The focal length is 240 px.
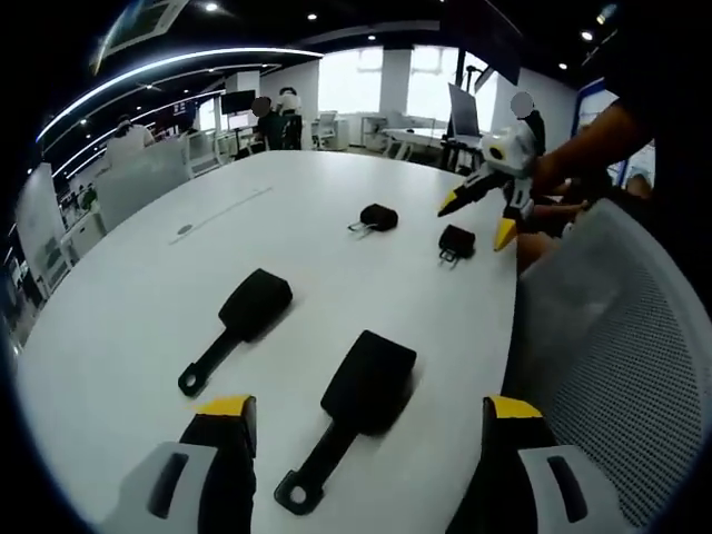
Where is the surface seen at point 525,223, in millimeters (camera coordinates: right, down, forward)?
(238, -88, 283)

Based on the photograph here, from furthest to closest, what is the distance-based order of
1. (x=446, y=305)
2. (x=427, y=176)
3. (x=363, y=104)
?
(x=363, y=104) → (x=427, y=176) → (x=446, y=305)

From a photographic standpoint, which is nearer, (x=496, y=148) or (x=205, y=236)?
(x=496, y=148)

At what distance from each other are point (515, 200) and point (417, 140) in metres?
1.947

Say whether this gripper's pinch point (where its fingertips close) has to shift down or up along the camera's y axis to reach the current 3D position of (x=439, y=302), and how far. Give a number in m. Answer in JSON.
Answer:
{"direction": "up", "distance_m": 0.037}

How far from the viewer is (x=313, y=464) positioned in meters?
0.125

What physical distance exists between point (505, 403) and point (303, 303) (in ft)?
0.670

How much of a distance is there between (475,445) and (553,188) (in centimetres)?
37.3

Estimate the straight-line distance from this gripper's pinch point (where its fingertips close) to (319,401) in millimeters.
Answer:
72

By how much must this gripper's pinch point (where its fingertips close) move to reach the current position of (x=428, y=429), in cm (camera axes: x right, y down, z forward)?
(4.5, 5.5, 3.5)

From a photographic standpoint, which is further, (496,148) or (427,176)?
(427,176)

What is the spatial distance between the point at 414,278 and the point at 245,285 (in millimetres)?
187

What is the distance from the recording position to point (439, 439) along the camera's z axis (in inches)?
5.66

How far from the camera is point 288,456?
0.424 feet

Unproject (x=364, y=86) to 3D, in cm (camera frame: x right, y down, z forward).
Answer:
(-2.3, -400.6, 357.6)

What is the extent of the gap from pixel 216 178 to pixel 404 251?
64.7 centimetres

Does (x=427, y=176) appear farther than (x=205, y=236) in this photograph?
Yes

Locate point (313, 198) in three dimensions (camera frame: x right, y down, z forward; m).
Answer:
(-0.102, -0.164, 0.431)

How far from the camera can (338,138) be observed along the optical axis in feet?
13.396

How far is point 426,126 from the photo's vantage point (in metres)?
3.642

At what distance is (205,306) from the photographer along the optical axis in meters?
0.224

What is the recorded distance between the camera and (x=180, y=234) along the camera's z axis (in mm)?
336

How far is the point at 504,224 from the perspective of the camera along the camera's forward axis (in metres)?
0.288

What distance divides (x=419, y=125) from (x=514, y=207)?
454.4 centimetres

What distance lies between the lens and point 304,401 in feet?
0.538

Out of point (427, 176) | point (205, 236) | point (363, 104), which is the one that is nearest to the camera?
point (205, 236)

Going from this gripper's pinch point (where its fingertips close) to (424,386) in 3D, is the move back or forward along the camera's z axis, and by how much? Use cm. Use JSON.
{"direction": "forward", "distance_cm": 6.3}
